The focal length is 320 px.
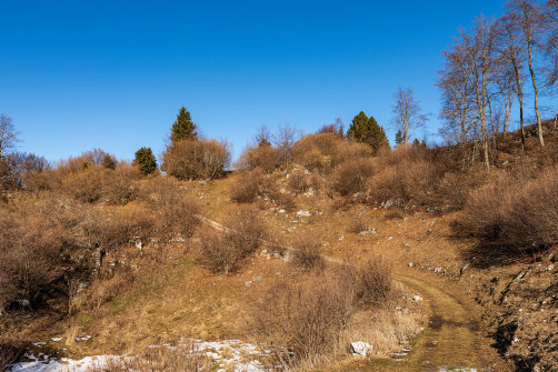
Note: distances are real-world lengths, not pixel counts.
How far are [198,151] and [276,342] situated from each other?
35858 millimetres

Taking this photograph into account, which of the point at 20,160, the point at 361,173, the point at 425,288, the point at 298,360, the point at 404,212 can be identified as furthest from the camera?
the point at 20,160

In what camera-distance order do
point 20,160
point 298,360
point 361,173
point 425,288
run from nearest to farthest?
1. point 298,360
2. point 425,288
3. point 361,173
4. point 20,160

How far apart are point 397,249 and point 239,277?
449 inches

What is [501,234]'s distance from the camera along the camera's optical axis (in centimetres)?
1692

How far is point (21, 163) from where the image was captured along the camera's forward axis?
130 ft

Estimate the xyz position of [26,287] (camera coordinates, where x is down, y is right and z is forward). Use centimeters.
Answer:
(600, -1500, 1759)

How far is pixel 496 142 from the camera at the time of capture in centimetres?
3358

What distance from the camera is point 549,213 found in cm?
1328

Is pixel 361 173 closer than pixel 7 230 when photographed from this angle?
No

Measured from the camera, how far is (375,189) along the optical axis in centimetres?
3038

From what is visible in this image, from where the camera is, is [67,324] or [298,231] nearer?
[67,324]

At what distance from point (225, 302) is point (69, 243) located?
44.6 ft

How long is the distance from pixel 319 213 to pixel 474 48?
18436 mm

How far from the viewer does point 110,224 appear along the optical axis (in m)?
25.8

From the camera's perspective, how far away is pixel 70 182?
35730 mm

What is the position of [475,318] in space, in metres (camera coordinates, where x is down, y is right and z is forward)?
(4.84, 7.11, 11.76)

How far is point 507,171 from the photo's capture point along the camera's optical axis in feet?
75.3

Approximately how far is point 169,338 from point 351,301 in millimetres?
9676

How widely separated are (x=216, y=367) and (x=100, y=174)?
109ft

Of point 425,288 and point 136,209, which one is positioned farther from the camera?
point 136,209

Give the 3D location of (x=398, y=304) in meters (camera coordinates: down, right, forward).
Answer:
(5.02, 4.99, 13.40)

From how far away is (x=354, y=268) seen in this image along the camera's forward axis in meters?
14.2
